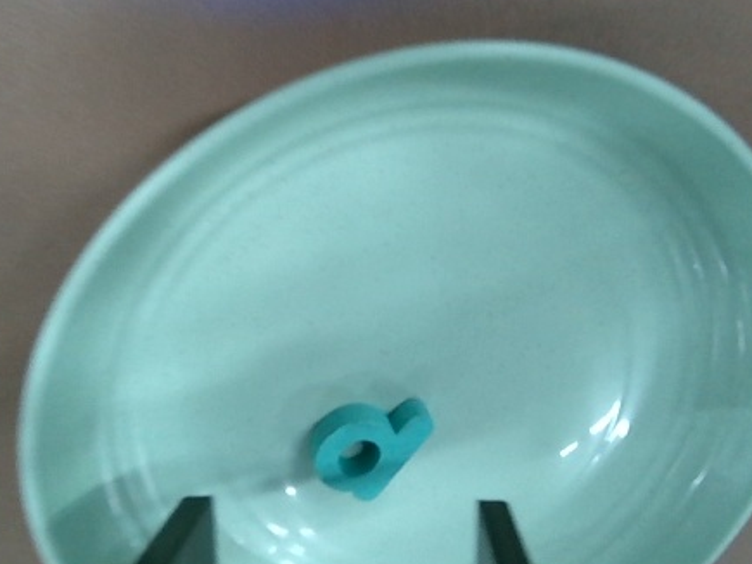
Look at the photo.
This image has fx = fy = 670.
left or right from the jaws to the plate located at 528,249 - Right.
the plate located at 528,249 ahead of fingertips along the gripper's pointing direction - 15 mm.
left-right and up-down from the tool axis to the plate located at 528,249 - Right by 45 mm / up by 68 mm.
